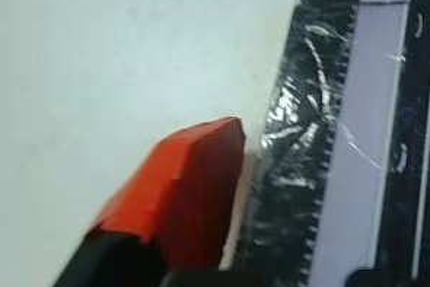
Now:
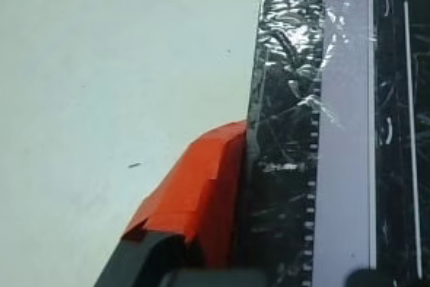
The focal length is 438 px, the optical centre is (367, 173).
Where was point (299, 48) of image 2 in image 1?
moved
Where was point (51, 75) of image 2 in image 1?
out of view
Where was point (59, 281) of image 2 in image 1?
out of view
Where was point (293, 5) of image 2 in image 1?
moved
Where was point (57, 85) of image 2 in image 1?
out of view
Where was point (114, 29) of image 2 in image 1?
out of view
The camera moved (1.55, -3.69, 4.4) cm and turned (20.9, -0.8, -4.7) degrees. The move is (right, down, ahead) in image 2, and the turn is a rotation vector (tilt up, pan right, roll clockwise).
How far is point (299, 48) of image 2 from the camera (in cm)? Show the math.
Same point in image 1: it moved, so can't triangulate
Depth by eye: about 12.2 cm
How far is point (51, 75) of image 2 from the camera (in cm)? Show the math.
Same point in image 1: out of view, so can't triangulate
Depth by eye: about 15.6 cm
